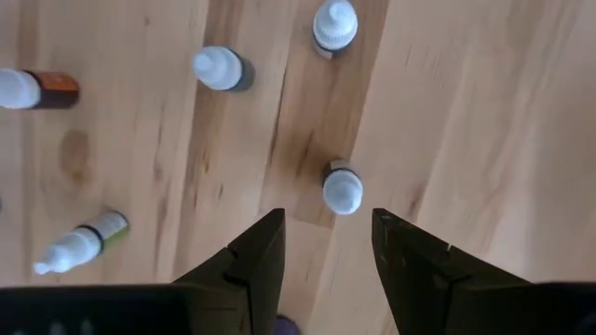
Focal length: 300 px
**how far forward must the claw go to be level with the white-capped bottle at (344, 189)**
around 0.018 m

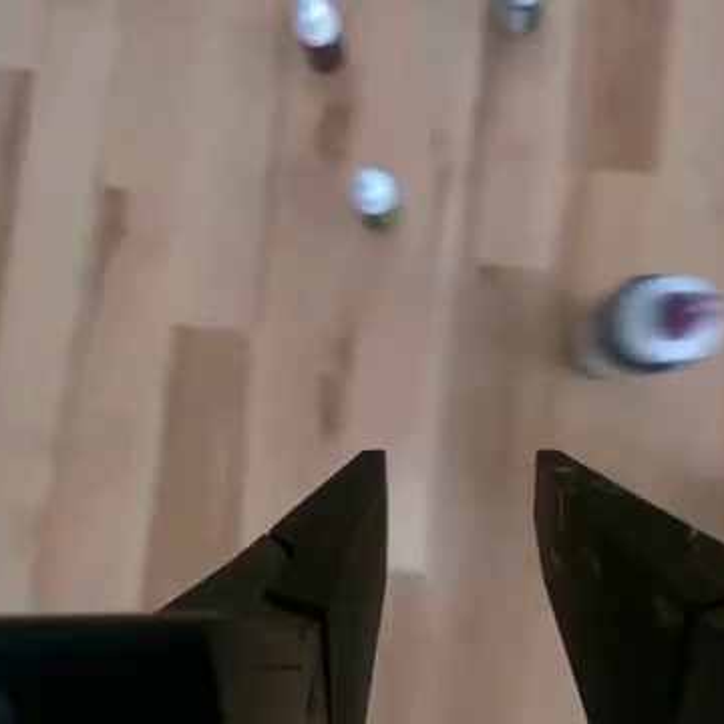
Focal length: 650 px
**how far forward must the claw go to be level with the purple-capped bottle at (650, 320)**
around 0.098 m

